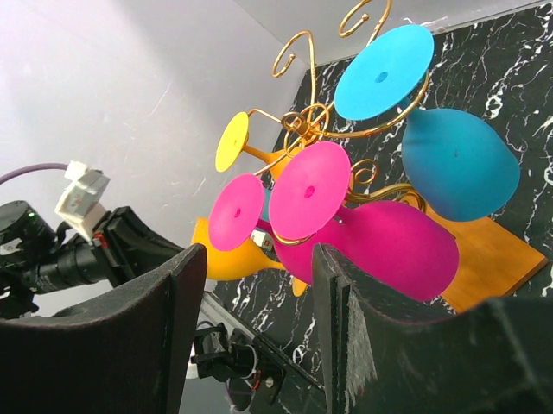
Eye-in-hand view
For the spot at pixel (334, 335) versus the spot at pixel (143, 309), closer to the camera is the spot at pixel (143, 309).
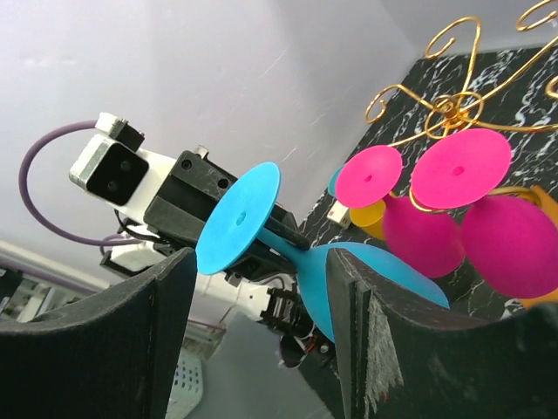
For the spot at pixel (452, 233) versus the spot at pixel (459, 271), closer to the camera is the spot at pixel (452, 233).
